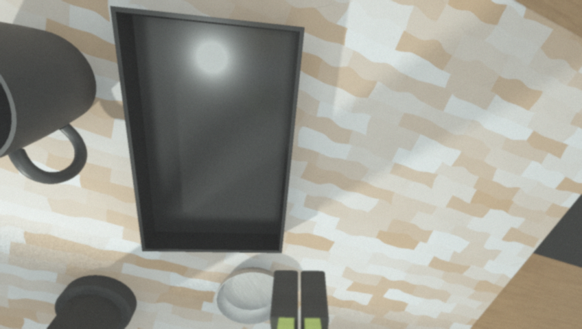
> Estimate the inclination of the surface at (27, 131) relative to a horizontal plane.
89 deg
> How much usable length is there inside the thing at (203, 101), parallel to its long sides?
23.0 cm
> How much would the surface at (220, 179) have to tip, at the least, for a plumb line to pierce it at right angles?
0 deg
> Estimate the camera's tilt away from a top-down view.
23 deg
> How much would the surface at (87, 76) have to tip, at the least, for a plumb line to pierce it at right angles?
84 deg
